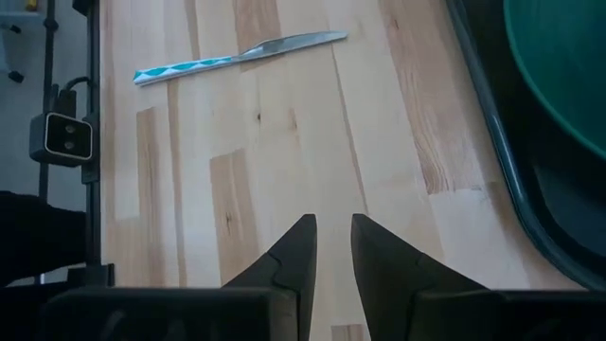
how far away is the knife at pixel [208, 64] from the camera in this shot
[millimeters] Digits only. Answer: 300
how far away is pixel [323, 104] from the camera in this shot
[millimeters] Digits only. Answer: 257
how far away is pixel [101, 46] from the camera in this shot
[millimeters] Digits only. Answer: 371
how far away is pixel [443, 85] from the camera in this shot
[millimeters] Digits only. Answer: 226
how far away is pixel [271, 268] from the camera in this shot
[millimeters] Digits only. Answer: 66
how far away is pixel [398, 165] from the camera in this shot
[millimeters] Digits only. Answer: 228
Please tell me the depth of pixel [243, 305] as seen from the camera. [millimeters] Digits only. Answer: 35
